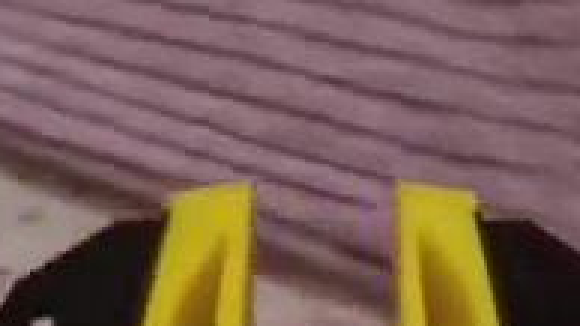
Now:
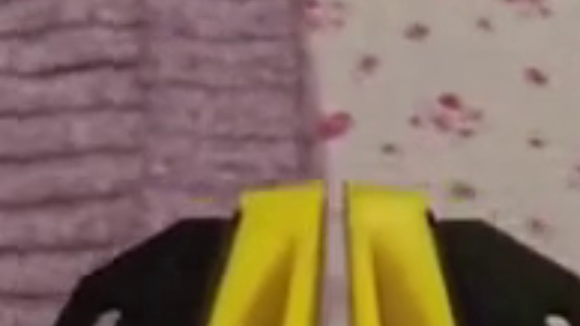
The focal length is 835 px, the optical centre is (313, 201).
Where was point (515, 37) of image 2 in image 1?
out of view
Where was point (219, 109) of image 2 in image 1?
out of view
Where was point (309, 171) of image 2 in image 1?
out of view
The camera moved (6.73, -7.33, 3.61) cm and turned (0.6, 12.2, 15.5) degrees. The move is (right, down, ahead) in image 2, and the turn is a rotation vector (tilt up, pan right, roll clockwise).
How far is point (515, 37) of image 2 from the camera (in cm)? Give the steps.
In image 1: out of view, so can't triangulate
Estimated depth ≈ 26.4 cm
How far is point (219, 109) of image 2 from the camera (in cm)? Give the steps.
In image 1: out of view, so can't triangulate
Estimated depth ≈ 26.4 cm
